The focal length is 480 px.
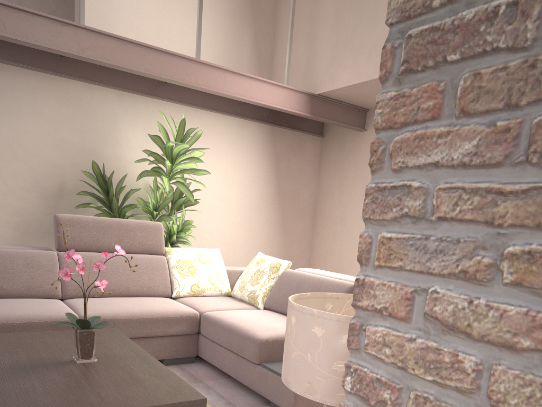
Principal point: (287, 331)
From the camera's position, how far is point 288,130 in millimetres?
5256

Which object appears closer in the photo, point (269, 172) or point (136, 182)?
point (136, 182)

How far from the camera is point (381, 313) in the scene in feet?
2.69

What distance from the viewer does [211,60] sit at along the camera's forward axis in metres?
4.70

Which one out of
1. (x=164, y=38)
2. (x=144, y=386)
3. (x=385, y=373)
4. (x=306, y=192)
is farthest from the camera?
(x=306, y=192)

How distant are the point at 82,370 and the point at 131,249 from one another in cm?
185

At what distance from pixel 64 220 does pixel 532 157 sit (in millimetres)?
3397

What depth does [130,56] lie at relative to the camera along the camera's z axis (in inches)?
140

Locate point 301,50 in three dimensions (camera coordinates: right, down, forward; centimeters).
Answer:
(14, -273, 466)

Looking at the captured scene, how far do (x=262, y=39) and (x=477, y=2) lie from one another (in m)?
5.03

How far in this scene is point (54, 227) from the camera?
3.38m

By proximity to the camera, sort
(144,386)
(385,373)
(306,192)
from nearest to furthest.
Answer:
(385,373) < (144,386) < (306,192)

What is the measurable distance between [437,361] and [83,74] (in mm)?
4397

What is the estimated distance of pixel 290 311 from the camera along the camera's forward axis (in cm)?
115

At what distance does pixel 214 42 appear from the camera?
4.68 metres

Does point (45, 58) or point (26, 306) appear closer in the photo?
point (26, 306)

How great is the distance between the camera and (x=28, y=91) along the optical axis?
3.84 metres

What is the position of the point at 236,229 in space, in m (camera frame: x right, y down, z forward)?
(-0.54, -1.10, 5.17)

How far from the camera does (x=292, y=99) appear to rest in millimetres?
4402

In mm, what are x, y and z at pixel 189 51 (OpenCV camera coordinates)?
(-928, -2667, 4564)

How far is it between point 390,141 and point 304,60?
4.49 meters

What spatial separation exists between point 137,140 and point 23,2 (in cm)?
241
